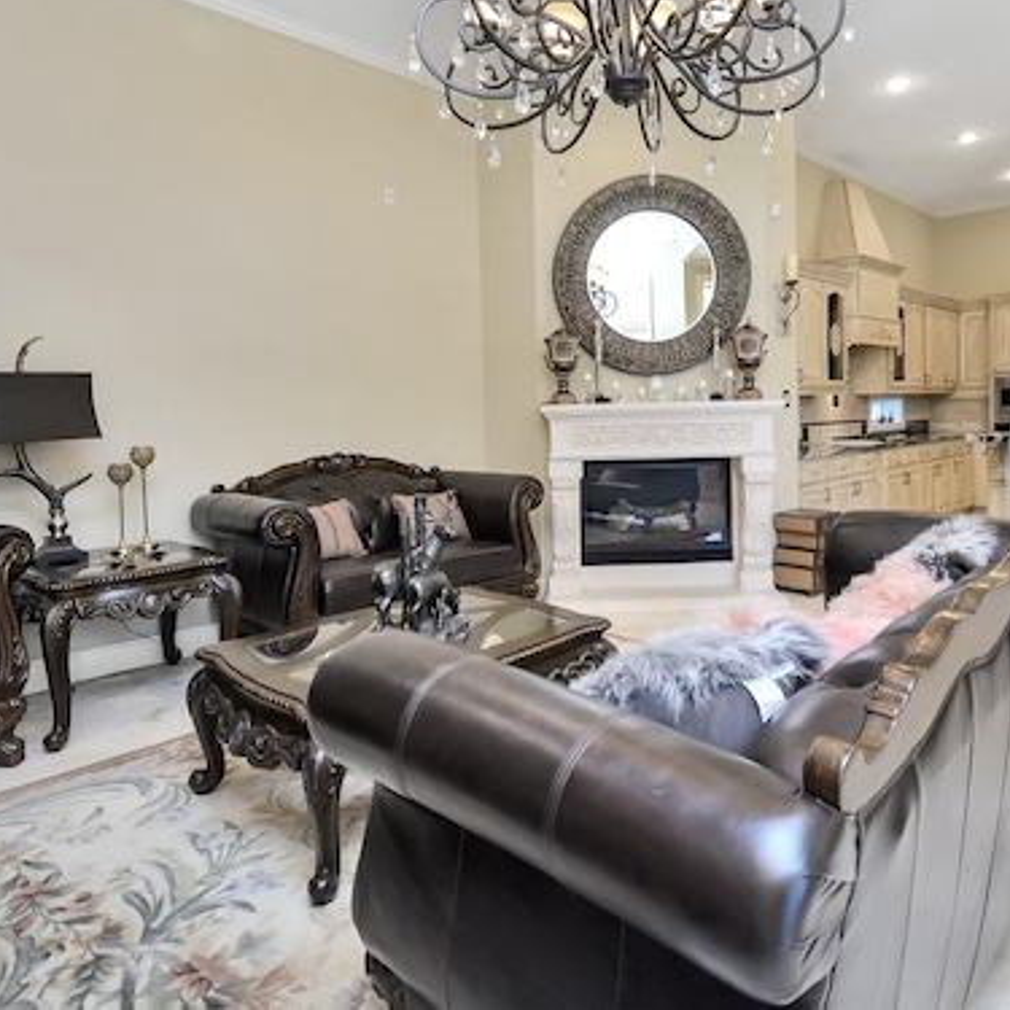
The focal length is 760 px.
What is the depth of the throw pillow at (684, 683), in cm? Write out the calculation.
Edges: (573, 688), (829, 648)
True size ≈ 37.1 cm
Size in the image = √((829 - 573)² + (688 - 648)²) = 259 px
Distance = focal length × true size / size in the image = 760 × 37.1 / 259 = 108.9 cm
